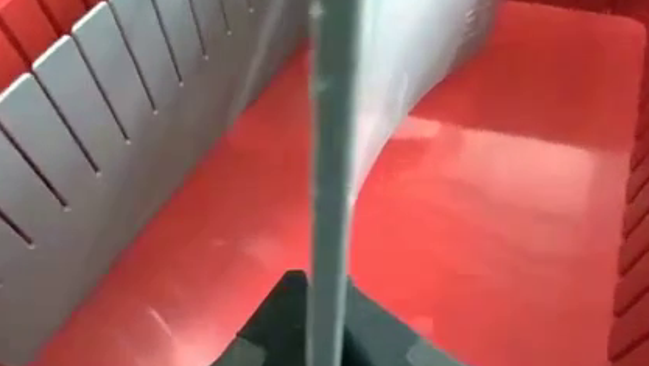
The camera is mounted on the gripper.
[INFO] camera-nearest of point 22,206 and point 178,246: Point 22,206.
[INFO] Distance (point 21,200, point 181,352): 4.6 in.
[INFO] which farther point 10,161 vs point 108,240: Point 108,240.
